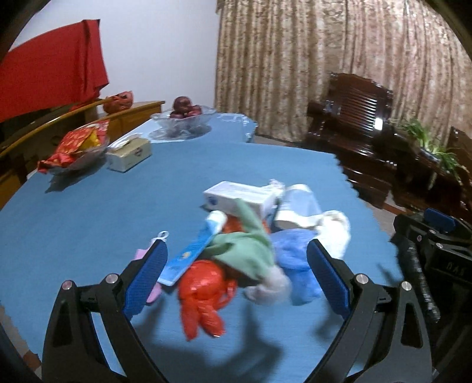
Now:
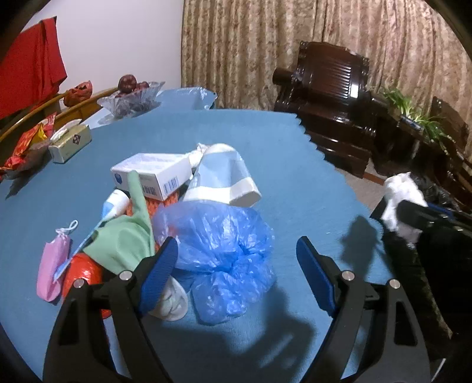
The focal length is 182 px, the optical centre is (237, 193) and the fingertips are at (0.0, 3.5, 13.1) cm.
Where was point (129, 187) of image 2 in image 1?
[241, 210]
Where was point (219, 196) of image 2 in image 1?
[301, 222]
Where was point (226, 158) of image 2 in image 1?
[305, 198]
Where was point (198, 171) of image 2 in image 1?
[289, 204]
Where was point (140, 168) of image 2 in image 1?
[242, 197]
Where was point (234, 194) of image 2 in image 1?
[311, 222]
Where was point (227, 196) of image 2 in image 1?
[306, 222]
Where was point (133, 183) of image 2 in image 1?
[245, 208]
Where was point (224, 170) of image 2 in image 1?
[306, 205]
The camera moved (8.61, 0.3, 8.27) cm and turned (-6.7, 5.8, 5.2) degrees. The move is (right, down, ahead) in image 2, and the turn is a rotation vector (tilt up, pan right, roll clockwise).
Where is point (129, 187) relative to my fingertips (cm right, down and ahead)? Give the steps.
Match in image 1: (241, 210)
Lens distortion: too large to triangulate
Depth ≈ 15.3 cm
Right of the camera ≈ -10.4 cm
Down from the camera ≈ -0.6 cm
From the fingertips = (right, down, depth) − fingertips = (-10.4, -0.6, 15.3) − (0.0, 3.5, 13.1) = (-10.4, -4.1, 2.2) cm
Is that point where the fingertips would close? no
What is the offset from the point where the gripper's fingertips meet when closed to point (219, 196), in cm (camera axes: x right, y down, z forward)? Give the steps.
Match in image 1: (301, 222)
Lens distortion: small
Without the rotation = (301, 222) rotated by (6.7, -5.8, -5.2) degrees = (282, 195)
Shift in x = 282 − 219 = 63 px
Pixels from centre = 282 − 237 = 45 px
Depth = (focal length × move right − pixels from centre × move ahead) ÷ shift = (182 × 8.61 − 45 × 8.27) ÷ 63 = (1567.02 − 372.15) ÷ 63 = 1194.87 ÷ 63 = 19.0 cm
Right of the camera = (x − centre x) × depth ÷ focal length = (219 − 237) × 19.0 ÷ 182 = -1.9 cm
Down from the camera = (y − centre y) × depth ÷ focal length = (196 − 193) × 19.0 ÷ 182 = 0.3 cm
From the fingertips = (right, down, depth) − fingertips = (-1.9, 0.3, 19.0) − (0.0, 3.5, 13.1) = (-1.9, -3.2, 5.9) cm
Is that point where the fingertips would close? no
